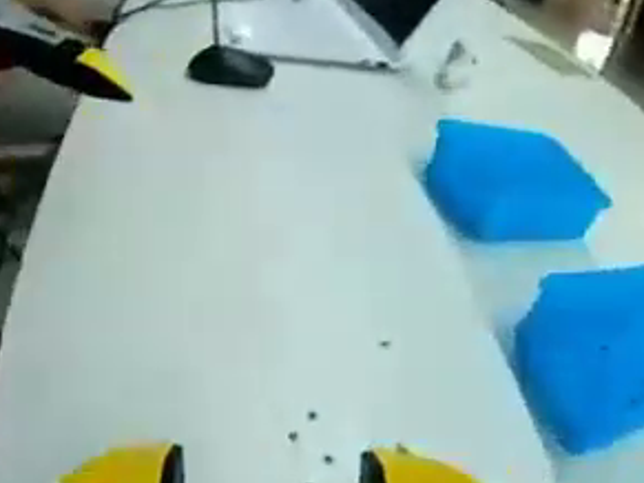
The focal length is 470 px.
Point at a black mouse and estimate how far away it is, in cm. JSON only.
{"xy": [222, 65], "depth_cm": 50.6}
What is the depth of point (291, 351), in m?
0.274
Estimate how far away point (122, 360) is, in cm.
25.2
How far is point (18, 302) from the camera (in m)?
0.267
